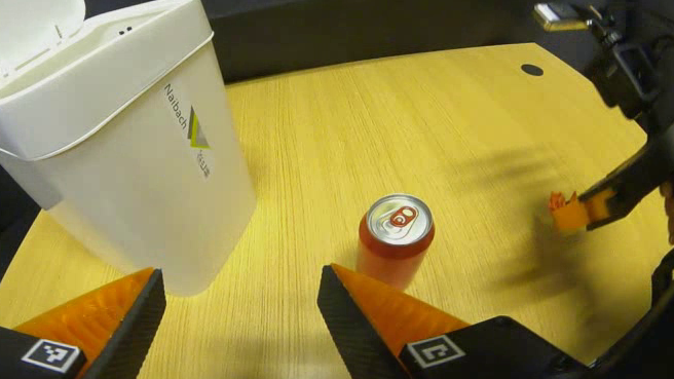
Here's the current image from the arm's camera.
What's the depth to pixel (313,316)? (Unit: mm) Roughly 300 mm.
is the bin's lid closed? no, it's open
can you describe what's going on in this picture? a gripper with orange-padded fingers is reaching toward a red drink can on a light wood-grain table. a white bin with its lid open stands on the left, and another dark arm or gripper with an orange tip is on the right.
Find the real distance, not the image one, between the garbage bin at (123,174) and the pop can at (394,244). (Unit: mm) Roughly 195 mm.
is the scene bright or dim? fairly bright, with soft shadows
